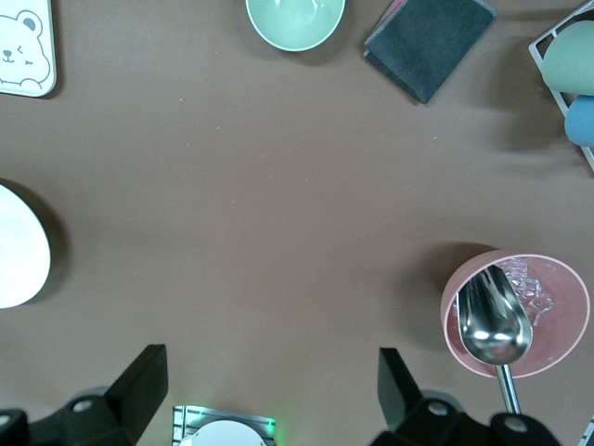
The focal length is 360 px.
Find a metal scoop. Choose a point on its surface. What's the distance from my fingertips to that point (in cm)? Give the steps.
Where the fingertips would meet: at (275, 355), depth ≈ 16.4 cm
Metal scoop: at (496, 327), depth ≈ 52.0 cm
Ahead = object depth - fingertip depth = 52.0 - 16.4 = 35.6 cm
Right of the fingertips ≈ 29.8 cm
Down from the fingertips ≈ 9.0 cm
Distance = √(ahead² + right² + down²) = √(35.6² + 29.8² + 9.0²) = 47.3 cm
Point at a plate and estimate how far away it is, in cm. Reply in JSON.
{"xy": [23, 239], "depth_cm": 58.1}
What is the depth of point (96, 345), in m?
0.650
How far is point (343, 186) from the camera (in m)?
0.548
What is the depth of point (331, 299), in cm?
60.6
